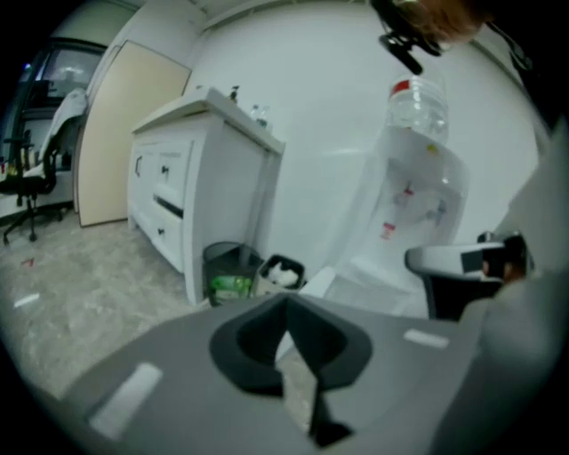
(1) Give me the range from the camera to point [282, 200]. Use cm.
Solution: It's 72.2cm away.
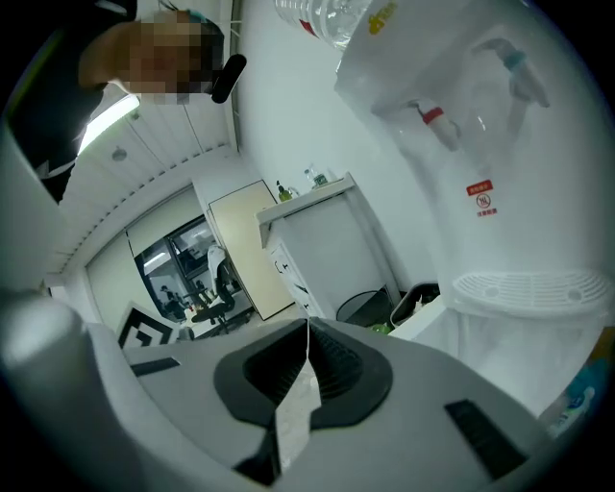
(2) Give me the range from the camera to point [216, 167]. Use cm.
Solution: It's 214.1cm away.
